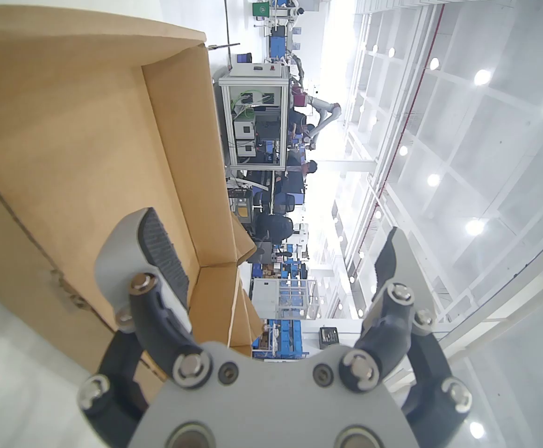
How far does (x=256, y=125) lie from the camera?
3045 mm

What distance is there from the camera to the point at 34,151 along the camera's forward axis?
0.112 m

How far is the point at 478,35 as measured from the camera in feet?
6.687

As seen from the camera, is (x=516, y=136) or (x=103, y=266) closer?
(x=103, y=266)

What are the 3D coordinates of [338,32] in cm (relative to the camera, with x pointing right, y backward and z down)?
(138.4, -435.3, -399.1)

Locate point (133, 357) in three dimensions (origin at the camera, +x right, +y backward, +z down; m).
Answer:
(-0.048, -0.077, 0.047)

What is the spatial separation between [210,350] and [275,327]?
24.379 feet

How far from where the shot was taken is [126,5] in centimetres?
17.4

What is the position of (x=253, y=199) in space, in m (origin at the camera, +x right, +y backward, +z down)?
(-0.280, -3.503, -0.387)

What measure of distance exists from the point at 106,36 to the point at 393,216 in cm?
419.3

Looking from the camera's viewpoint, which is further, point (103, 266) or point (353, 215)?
point (353, 215)

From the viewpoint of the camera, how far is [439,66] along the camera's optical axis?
8.704ft

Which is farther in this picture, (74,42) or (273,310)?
(273,310)

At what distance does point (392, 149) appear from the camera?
358.9 centimetres

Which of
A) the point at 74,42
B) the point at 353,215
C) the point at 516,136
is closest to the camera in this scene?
the point at 74,42

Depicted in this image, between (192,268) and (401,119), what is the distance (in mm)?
4027

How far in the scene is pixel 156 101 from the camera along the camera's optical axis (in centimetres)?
22.5

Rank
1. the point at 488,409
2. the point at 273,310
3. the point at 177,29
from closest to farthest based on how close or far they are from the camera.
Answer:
the point at 177,29
the point at 488,409
the point at 273,310

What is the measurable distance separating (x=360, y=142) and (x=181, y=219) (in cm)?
501.4

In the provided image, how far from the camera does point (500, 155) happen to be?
197.5cm

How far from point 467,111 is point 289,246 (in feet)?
12.300

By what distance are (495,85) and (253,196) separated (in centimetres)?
308.3

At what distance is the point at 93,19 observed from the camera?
0.238ft
